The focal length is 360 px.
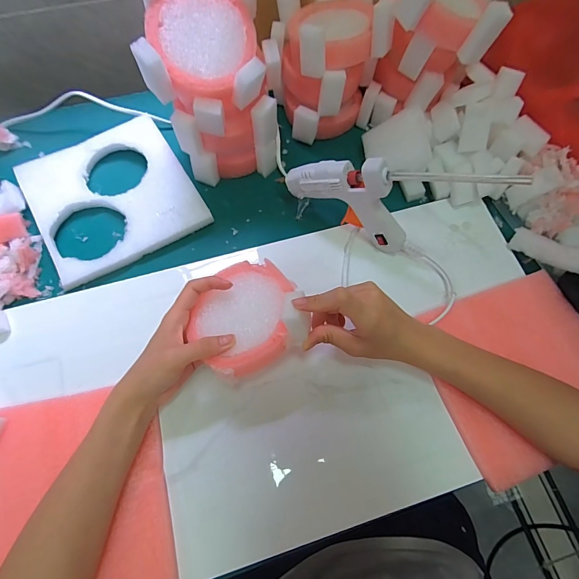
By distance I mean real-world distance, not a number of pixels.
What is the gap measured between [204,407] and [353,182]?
0.860 feet

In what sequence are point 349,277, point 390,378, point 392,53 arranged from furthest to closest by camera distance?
point 392,53, point 349,277, point 390,378

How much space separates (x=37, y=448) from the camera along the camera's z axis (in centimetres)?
30.7

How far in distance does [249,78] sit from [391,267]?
0.235m

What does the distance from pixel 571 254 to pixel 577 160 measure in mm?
128

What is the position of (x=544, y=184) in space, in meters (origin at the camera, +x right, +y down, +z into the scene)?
(0.288, -0.115, 0.409)

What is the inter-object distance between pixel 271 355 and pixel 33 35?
597 mm

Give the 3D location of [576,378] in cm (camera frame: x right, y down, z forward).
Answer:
(28.4, 9.0, 34.0)

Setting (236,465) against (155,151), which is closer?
(236,465)

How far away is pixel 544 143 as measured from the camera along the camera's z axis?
1.389ft

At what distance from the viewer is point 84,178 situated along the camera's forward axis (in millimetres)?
449

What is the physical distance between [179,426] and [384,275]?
0.267 meters

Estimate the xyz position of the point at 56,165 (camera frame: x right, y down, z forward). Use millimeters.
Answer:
(-281, -147, 452)

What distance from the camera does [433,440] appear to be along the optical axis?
330mm

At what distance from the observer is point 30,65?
0.583 m

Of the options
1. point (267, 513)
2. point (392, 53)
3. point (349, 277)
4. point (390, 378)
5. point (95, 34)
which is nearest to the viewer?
point (267, 513)

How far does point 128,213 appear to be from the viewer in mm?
423

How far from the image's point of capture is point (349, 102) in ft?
1.613

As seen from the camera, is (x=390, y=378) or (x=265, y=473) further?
(x=390, y=378)

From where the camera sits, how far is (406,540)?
1.432ft

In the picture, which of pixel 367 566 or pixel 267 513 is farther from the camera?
pixel 367 566

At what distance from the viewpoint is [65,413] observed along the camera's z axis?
1.060 ft

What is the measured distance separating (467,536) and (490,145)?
1.729 ft
